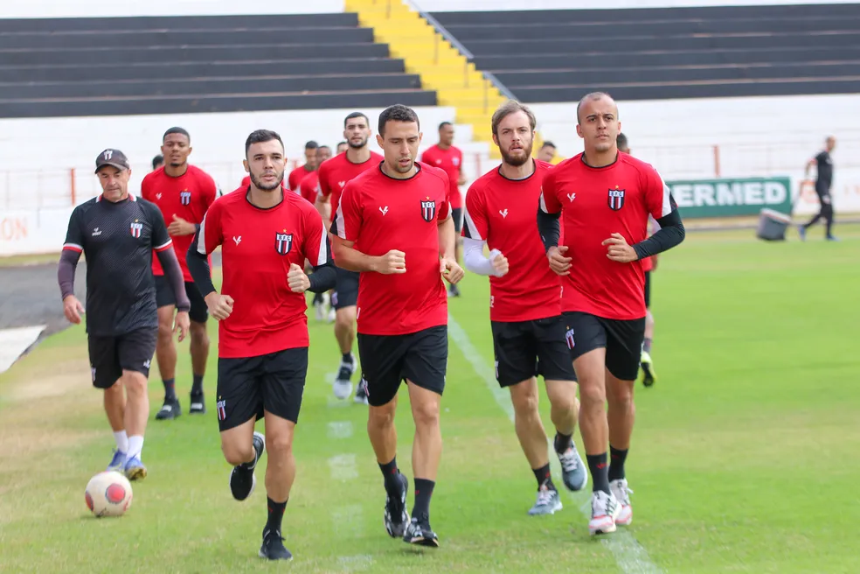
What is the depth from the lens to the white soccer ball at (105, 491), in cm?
1253.5
